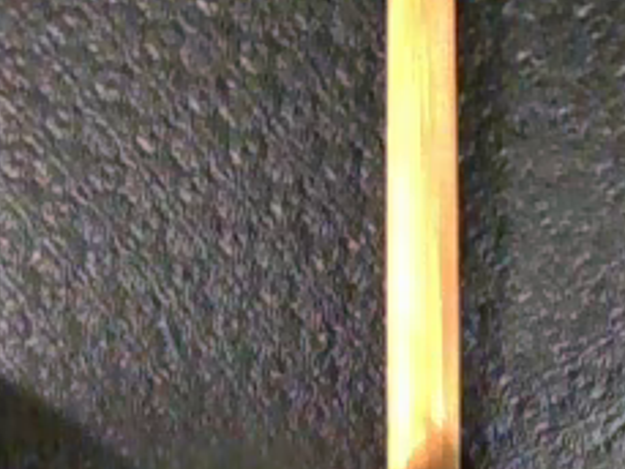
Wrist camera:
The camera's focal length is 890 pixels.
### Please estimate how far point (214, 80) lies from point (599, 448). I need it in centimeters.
5.4 centimeters

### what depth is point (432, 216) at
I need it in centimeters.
8.2 centimeters

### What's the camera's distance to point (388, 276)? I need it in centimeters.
8.6 centimeters

